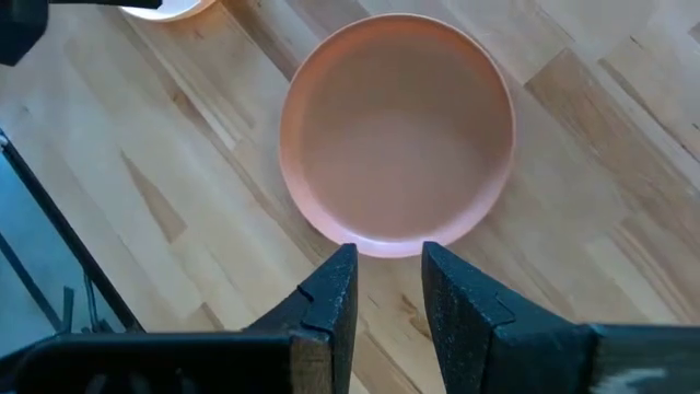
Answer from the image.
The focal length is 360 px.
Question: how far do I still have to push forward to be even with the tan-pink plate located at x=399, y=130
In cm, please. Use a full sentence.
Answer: Looking down the gripper's axis, the fingertips are behind the tan-pink plate located at x=399, y=130 by 19.6 cm.

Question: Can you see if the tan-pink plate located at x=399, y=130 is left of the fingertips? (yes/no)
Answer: No.

